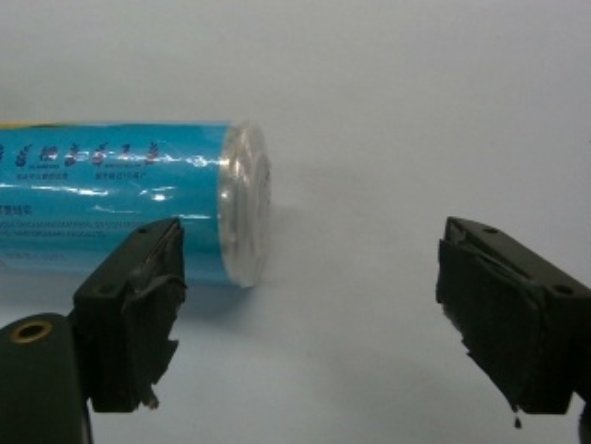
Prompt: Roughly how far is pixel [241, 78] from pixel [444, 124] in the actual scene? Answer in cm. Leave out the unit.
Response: 11.5

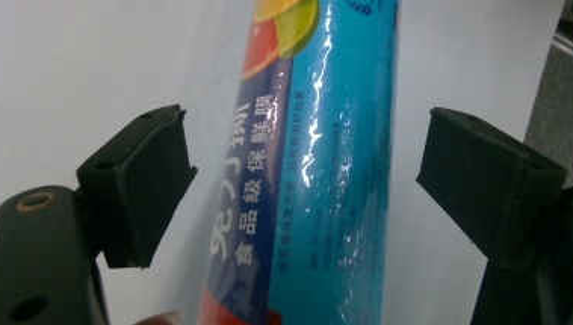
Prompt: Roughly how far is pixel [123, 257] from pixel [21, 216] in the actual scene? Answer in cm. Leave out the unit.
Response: 2.3

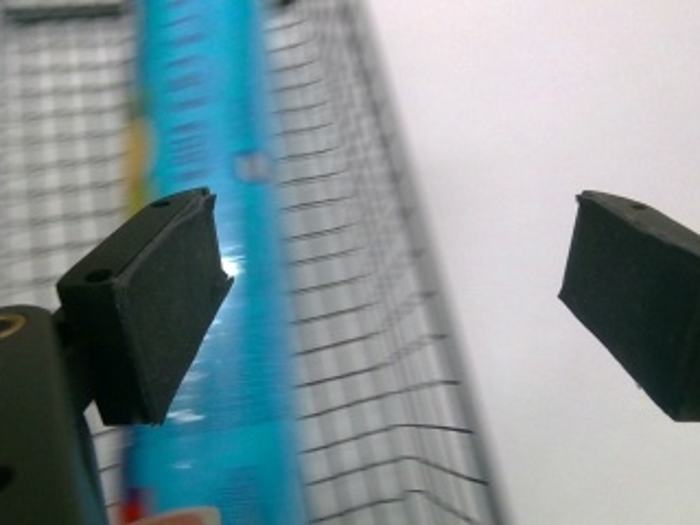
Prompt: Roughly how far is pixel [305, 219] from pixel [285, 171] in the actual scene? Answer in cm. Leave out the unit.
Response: 2.5

